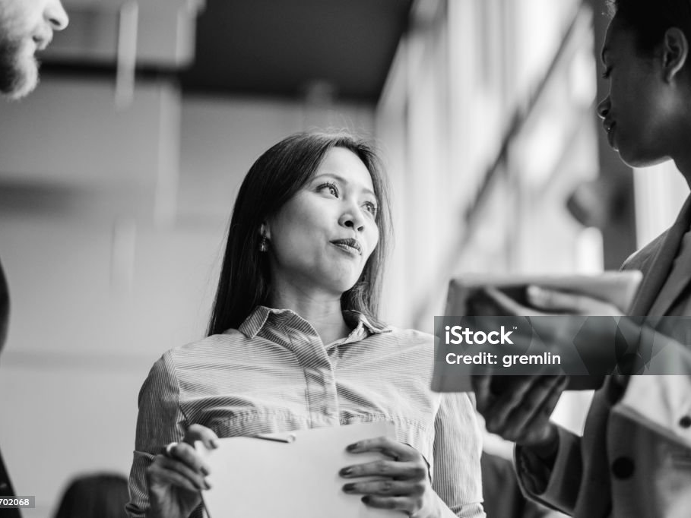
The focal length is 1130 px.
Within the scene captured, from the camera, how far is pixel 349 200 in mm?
2217

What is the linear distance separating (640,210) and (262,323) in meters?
2.83

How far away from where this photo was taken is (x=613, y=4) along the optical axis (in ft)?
6.60

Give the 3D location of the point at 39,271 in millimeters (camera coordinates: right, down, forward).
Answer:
(-2560, 105, 9521)

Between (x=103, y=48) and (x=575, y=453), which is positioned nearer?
(x=575, y=453)

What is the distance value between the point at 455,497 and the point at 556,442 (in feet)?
1.00

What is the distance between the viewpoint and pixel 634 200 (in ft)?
15.2

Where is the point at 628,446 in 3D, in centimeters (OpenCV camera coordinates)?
(42, 28, 167)

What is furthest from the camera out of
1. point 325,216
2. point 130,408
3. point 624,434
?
point 130,408

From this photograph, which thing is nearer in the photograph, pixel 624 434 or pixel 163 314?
pixel 624 434

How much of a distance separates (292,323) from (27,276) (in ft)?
25.7

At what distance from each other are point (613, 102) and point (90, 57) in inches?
200

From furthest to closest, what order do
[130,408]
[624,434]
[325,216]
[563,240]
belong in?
[130,408]
[563,240]
[325,216]
[624,434]

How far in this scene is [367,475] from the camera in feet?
5.96

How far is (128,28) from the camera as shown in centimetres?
649

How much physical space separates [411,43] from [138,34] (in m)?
3.64

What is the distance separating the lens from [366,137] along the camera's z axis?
2.43m

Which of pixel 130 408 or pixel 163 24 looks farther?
pixel 130 408

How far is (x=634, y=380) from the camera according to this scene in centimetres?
158

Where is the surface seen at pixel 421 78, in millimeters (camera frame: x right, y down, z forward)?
(660, -1568, 9837)

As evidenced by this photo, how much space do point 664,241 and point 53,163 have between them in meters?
6.00

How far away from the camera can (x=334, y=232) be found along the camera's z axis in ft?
7.07

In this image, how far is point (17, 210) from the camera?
8998 mm
